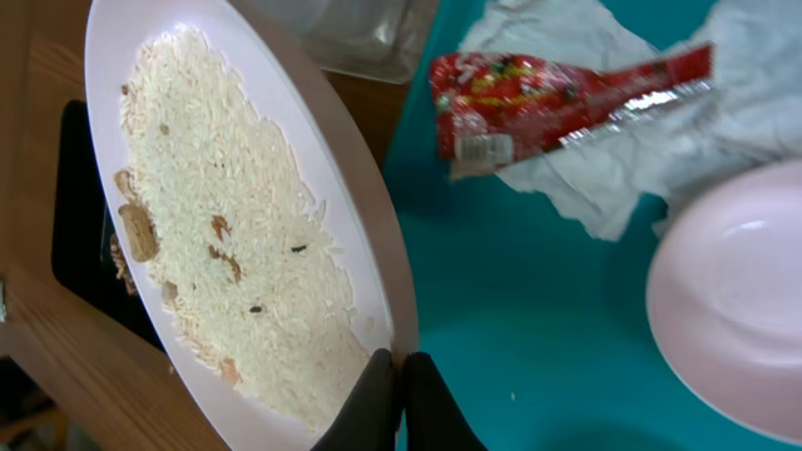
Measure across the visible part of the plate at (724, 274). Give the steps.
Actual span ≈ 10.2 cm
Opposite edges: (724, 184), (724, 415)
Span in pixels = 415 - 184 = 231 px
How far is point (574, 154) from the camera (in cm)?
22.4
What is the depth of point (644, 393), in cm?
23.5
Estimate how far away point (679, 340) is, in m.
0.199
